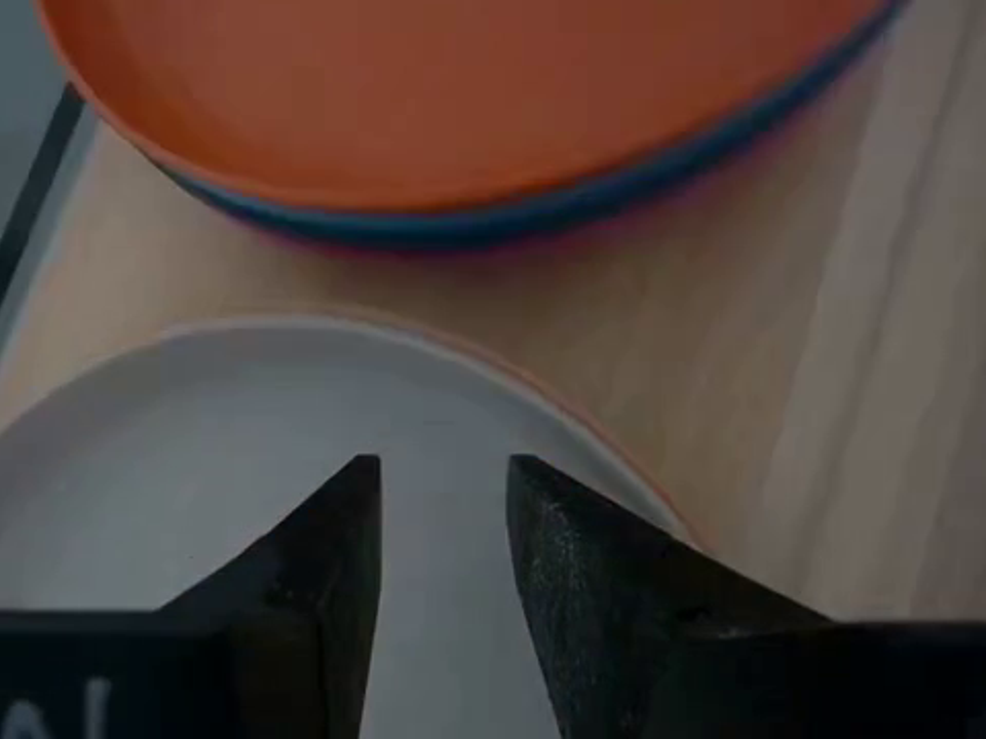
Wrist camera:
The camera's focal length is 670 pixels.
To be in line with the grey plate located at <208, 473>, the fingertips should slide 2.4in left.
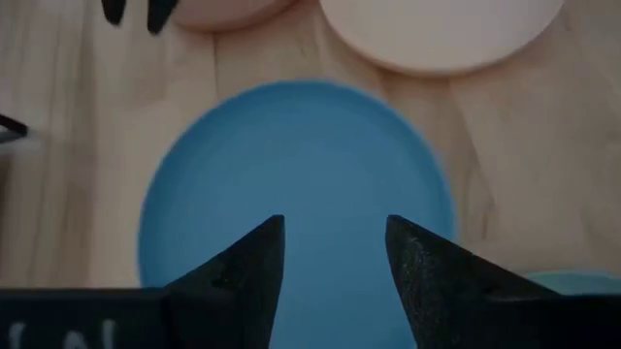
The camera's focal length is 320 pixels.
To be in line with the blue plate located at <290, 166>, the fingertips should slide 1.1in left.
